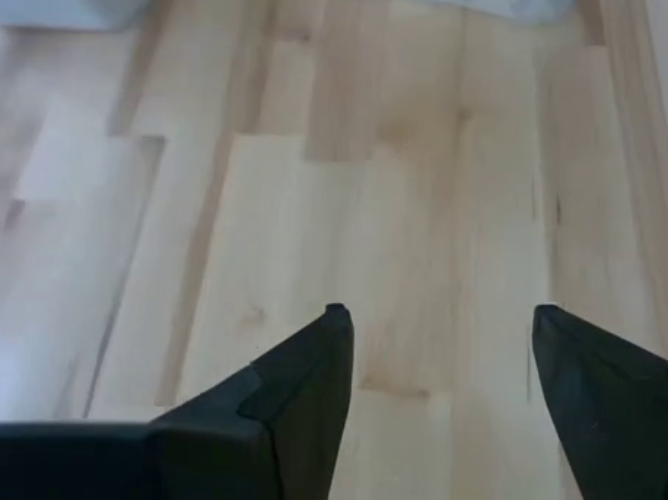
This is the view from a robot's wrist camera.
[request] Measure how far the white basket seen at (506, 2) sits above or below the gripper's centerline in the wrist view. In cm, please. Don't use digits.
[reply] ten centimetres up
[request] left or right of the gripper, the white basket seen at (506, 2)?
[reply] right
[request] Along the approach direction, how far must the gripper still advance to reach the white basket seen at (506, 2) in cm? Don't use digits.
[reply] twenty-four centimetres
